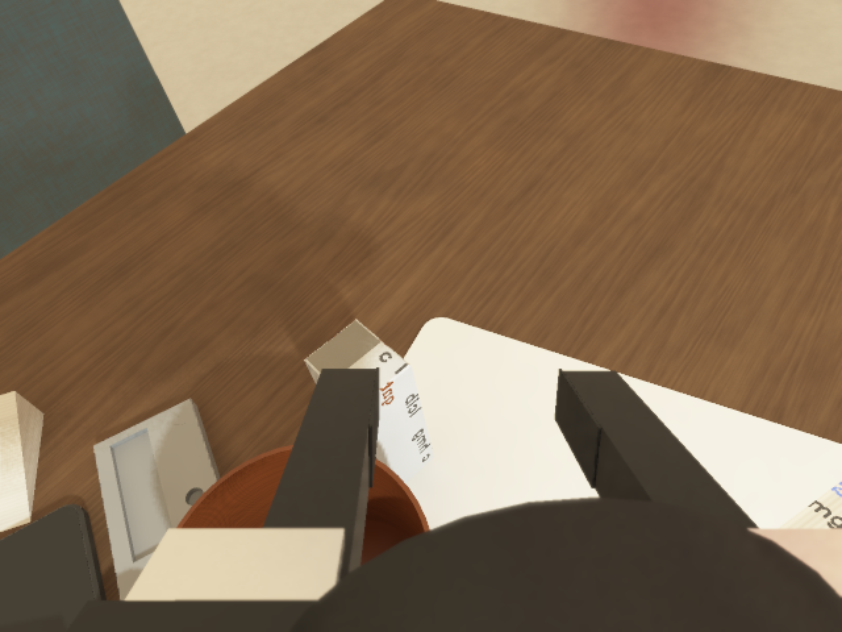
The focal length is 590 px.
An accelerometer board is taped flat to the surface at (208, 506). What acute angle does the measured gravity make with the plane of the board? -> 1°
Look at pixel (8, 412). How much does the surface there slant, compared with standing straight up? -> 69°
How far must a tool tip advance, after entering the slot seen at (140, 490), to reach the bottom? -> 0.4 cm
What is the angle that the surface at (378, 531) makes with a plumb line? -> 90°
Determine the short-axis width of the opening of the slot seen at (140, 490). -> 2.1 cm
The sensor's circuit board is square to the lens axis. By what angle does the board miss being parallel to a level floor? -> 39°
